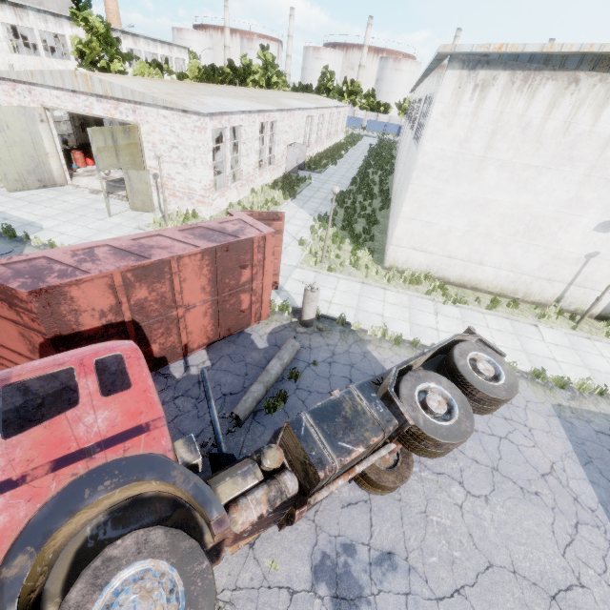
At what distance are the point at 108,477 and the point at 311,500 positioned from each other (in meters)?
2.88

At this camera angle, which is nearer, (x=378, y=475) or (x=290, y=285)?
(x=378, y=475)

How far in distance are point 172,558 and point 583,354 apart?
14.0m

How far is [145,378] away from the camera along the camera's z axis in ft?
13.1

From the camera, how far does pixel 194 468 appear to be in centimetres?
371

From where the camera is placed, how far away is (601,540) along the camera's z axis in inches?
238

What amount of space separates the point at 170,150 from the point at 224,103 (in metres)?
4.82

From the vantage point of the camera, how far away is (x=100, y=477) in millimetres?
3072

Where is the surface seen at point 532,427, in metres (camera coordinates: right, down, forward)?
(6.01, 3.24, 8.07)

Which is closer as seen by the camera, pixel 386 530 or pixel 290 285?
pixel 386 530

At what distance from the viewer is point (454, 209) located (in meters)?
12.3

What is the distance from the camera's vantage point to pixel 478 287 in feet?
45.1

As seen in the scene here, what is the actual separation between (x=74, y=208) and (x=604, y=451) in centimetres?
2268

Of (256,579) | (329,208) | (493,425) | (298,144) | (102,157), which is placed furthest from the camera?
(298,144)

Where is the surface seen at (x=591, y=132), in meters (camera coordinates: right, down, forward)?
(9.41, -5.68, 10.02)

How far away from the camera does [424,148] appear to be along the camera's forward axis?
450 inches

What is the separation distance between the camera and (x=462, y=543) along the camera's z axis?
5691mm

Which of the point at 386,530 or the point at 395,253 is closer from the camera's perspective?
the point at 386,530

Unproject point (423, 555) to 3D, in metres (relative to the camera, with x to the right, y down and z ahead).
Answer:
(2.13, 4.48, 5.46)

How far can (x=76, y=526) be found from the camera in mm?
3043

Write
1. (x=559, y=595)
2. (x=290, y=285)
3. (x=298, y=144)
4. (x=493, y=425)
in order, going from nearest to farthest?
(x=559, y=595), (x=493, y=425), (x=290, y=285), (x=298, y=144)

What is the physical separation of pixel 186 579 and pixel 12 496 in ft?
5.95

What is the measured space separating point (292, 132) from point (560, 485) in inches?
1124
